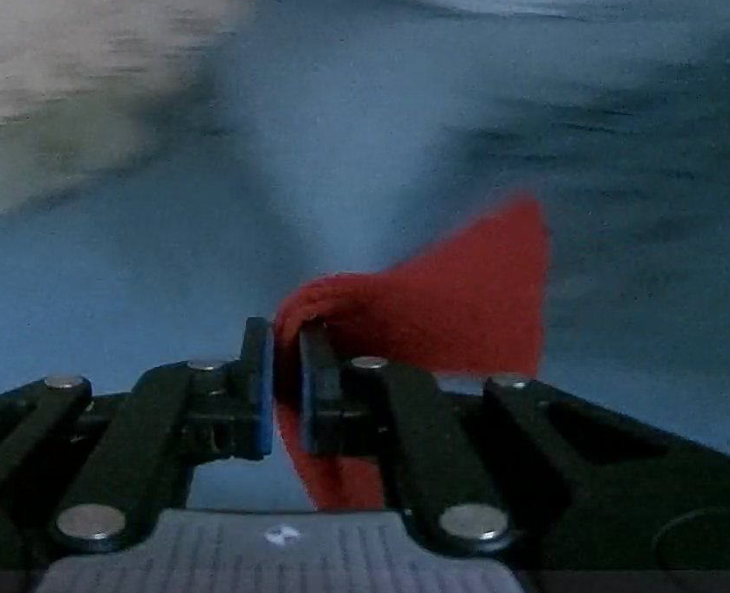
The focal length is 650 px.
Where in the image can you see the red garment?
(454, 306)

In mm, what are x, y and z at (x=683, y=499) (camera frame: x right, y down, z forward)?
(36, 23, 65)

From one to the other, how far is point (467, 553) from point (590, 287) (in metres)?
0.328

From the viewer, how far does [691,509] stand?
6.3 cm

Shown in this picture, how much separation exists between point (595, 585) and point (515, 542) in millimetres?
11

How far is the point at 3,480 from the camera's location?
6.3cm

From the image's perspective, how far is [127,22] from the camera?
1246 mm

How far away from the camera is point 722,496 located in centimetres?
6.4

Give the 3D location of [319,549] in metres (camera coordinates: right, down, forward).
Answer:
(-0.004, 0.025, 0.061)

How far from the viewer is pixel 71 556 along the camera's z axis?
0.057 m

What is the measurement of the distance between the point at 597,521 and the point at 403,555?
2.1cm

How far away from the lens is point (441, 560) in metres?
0.060

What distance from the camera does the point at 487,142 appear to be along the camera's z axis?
38.0 centimetres

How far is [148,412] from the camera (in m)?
0.086
